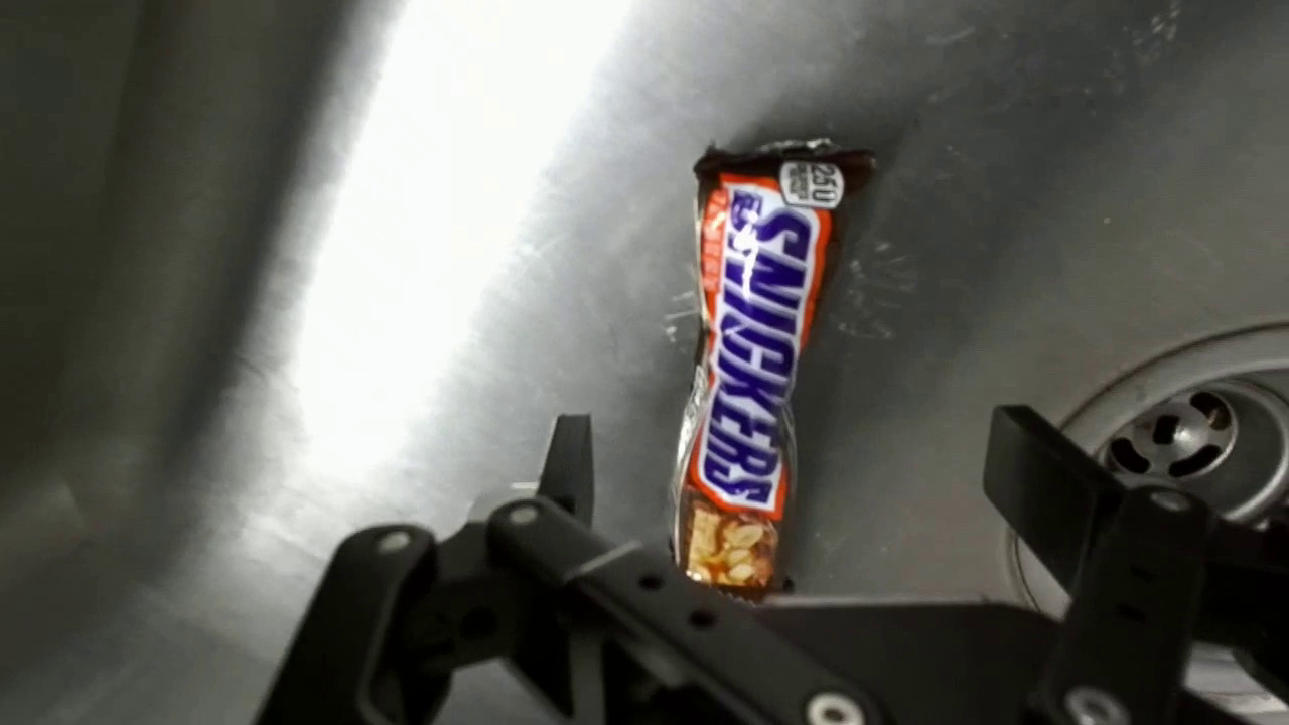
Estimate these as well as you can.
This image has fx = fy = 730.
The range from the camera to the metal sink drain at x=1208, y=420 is 19.3 cm.
